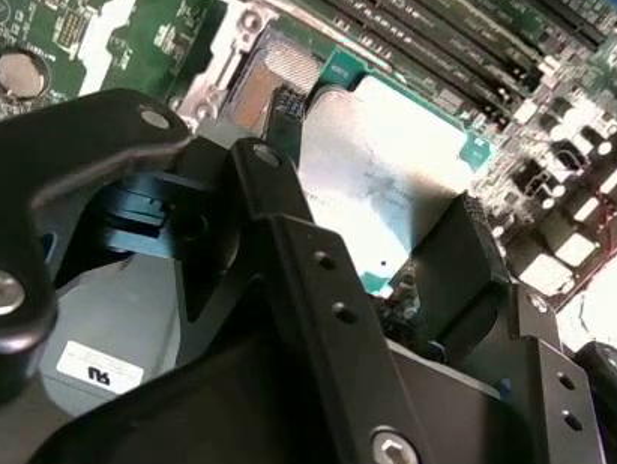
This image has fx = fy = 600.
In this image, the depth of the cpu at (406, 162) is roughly 15.1 centimetres.
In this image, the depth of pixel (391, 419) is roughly 7.0 centimetres.
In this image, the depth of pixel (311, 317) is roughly 7.9 centimetres.
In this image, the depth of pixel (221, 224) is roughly 11.4 centimetres.
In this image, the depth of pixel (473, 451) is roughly 8.3 centimetres.
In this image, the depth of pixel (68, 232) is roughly 9.3 centimetres.
